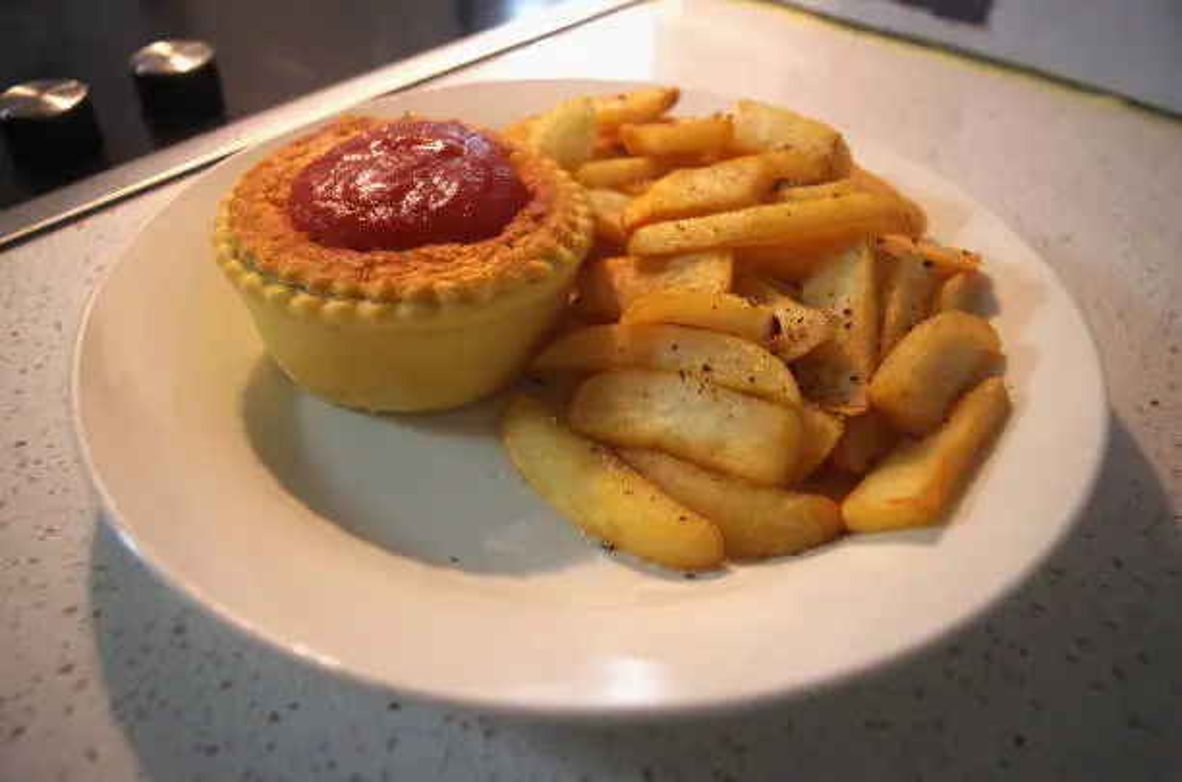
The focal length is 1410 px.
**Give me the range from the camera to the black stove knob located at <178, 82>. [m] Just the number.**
0.569

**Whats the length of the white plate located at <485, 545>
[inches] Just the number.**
9.1

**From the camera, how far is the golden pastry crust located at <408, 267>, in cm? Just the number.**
36.9

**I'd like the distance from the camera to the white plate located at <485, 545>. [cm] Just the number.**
35.4

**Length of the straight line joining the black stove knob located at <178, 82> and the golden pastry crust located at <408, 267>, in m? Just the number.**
0.251

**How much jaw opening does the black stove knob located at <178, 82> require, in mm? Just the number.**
39

